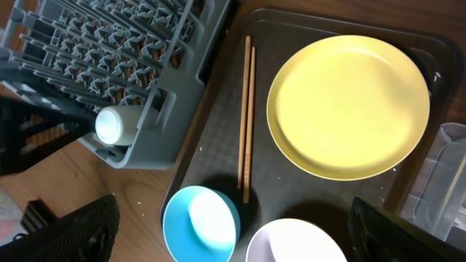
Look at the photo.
**Question:** how much the gripper must go left-right, up-down and front-back for touching the white bowl at <290, 240>? Give it in millimeters.
**Answer:** 77mm to the right, 189mm down, 149mm forward

**Question:** By how much, and which way, is the black tray at <292, 193> off to the side of the gripper? Give it in millimeters.
**Answer:** 84mm to the right

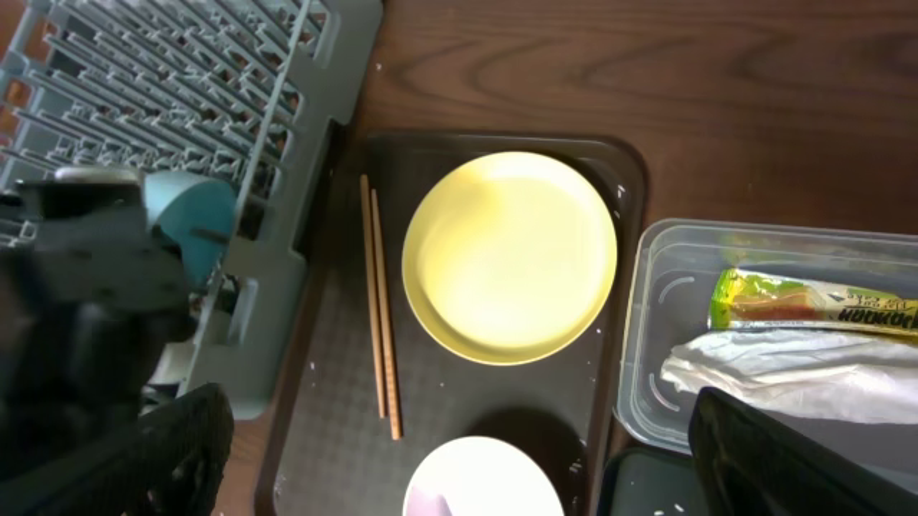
**Question:** By how much, and which way, is the plate at <508, 257> off to the side of the gripper? Give it in millimeters.
**Answer:** 45mm to the right

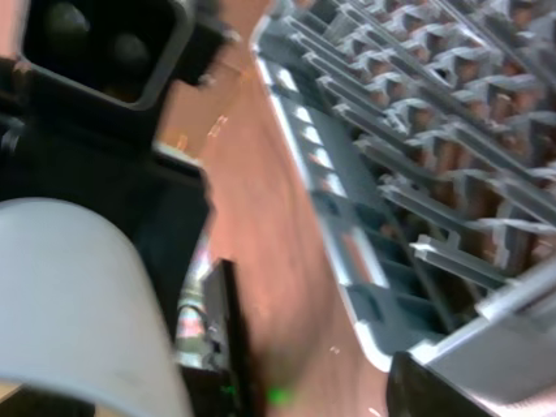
**Question:** By how much, and which way, is the dish rack at <466, 108> off to the side of the gripper? Give it in millimeters.
**Answer:** 180mm to the right

